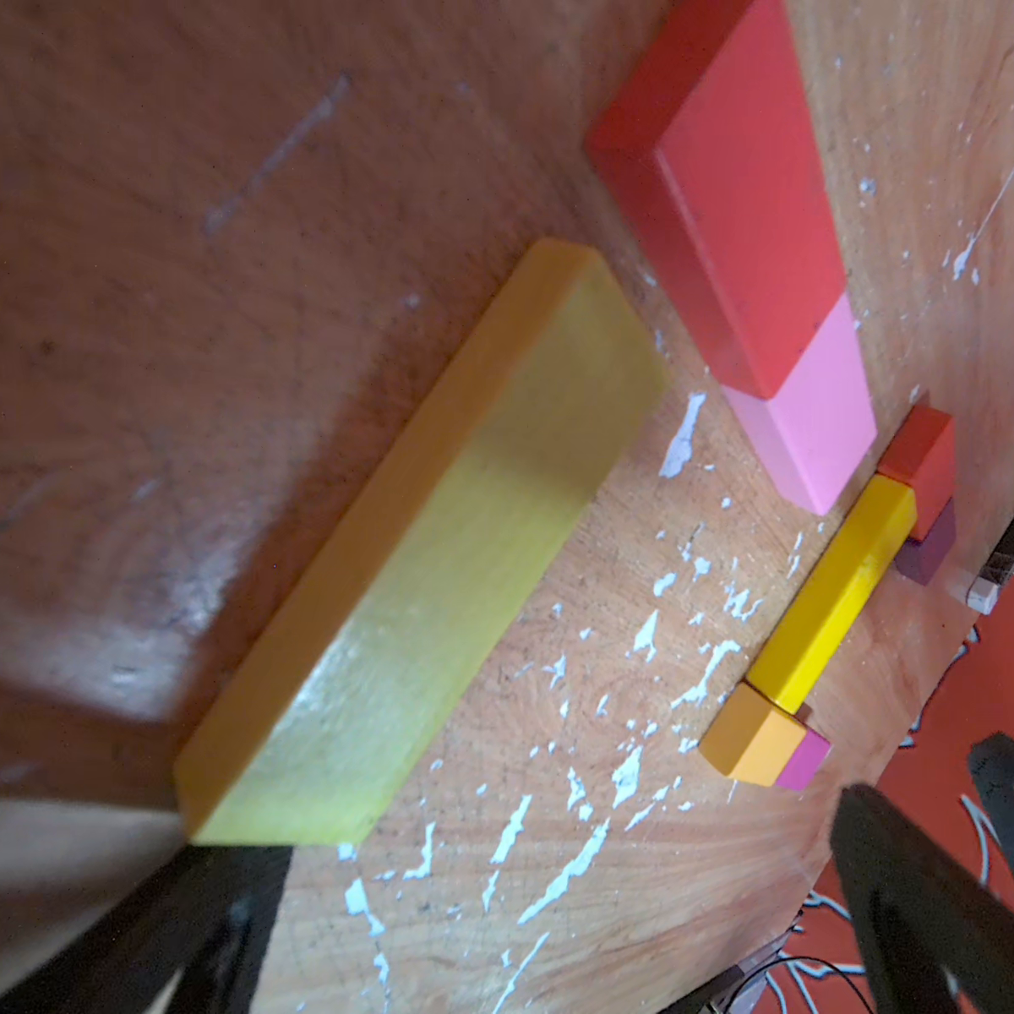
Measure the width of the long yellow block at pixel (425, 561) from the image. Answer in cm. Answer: 3.0 cm
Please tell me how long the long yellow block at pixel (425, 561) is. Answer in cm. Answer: 8.9 cm
